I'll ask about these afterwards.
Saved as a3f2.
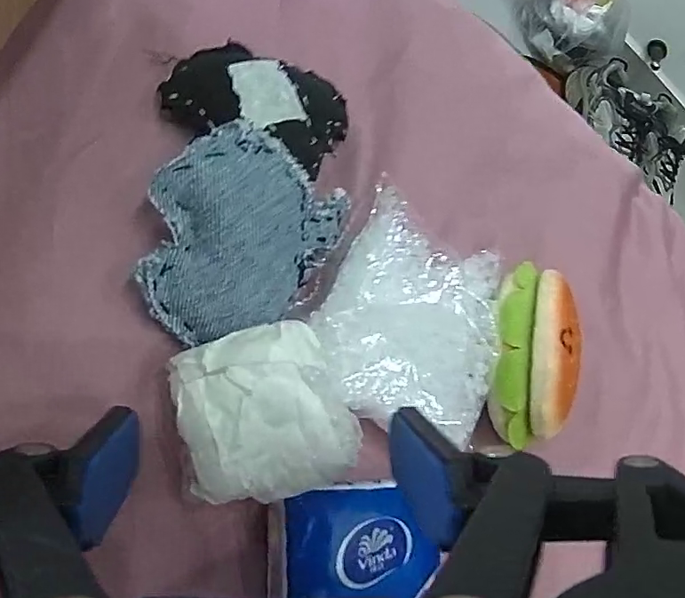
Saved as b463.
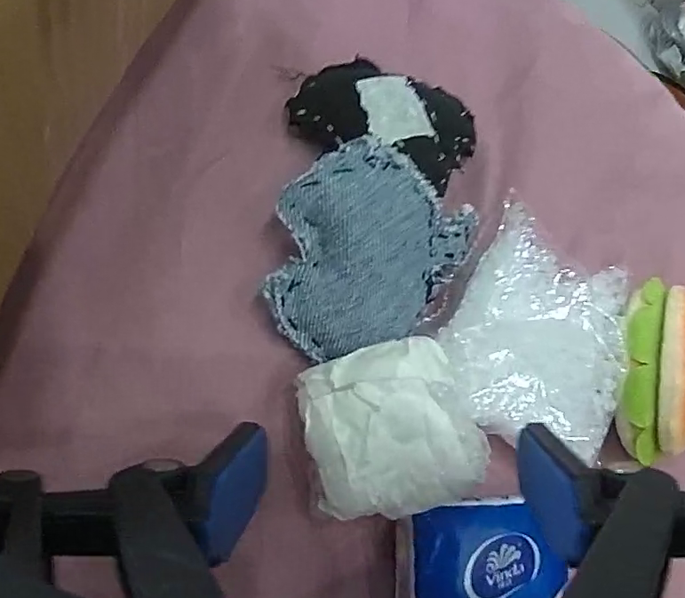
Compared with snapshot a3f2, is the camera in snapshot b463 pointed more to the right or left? Left
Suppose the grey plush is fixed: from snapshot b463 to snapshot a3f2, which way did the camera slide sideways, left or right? Right
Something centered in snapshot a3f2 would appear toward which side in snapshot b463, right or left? Right
